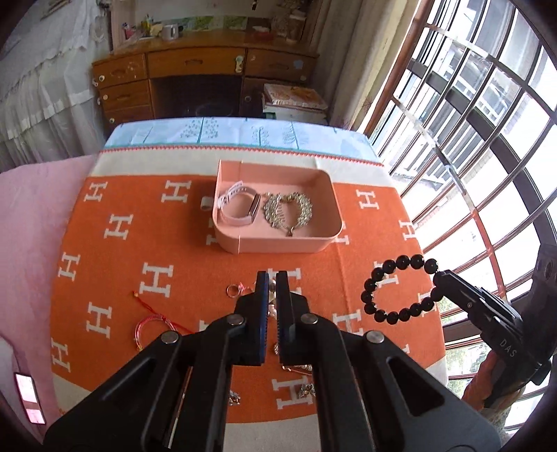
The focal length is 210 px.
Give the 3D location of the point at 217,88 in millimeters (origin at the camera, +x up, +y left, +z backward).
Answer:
(713, 306, -996)

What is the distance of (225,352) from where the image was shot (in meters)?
0.060

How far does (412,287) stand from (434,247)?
1.248ft

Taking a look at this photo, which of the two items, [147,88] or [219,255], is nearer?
[219,255]

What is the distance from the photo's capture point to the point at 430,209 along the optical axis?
569 millimetres

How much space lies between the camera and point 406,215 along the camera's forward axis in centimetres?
38.3

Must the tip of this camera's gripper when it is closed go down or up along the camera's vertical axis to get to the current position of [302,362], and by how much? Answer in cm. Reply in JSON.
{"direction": "down", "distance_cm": 1.9}

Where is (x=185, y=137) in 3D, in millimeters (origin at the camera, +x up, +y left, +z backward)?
(169, 183, -400)

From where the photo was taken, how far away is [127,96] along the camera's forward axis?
2.667 feet

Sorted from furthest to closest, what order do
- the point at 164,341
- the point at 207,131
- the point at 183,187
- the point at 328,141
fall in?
the point at 328,141 → the point at 207,131 → the point at 183,187 → the point at 164,341

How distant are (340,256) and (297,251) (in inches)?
2.81

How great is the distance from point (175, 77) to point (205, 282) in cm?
113.2

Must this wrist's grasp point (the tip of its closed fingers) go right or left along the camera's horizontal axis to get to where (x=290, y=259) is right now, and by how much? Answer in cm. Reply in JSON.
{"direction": "right", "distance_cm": 2.4}

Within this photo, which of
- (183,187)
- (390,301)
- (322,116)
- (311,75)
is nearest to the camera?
(390,301)

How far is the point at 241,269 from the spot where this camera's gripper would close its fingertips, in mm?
155

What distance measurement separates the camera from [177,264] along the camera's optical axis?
263 mm

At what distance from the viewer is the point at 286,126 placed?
47.1cm

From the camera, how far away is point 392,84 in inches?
25.92

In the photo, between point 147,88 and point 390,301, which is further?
point 147,88

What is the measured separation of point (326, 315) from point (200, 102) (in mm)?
1263

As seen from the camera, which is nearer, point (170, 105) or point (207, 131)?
point (207, 131)

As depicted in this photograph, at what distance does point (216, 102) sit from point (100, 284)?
116.0 centimetres

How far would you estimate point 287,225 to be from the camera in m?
0.319

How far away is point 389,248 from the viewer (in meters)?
0.332

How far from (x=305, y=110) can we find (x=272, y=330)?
80.5 cm

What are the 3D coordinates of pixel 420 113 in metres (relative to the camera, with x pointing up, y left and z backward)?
(0.391, -0.547, -0.586)

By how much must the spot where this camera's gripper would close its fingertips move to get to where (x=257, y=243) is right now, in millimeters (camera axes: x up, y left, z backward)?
(3, 19, -137)
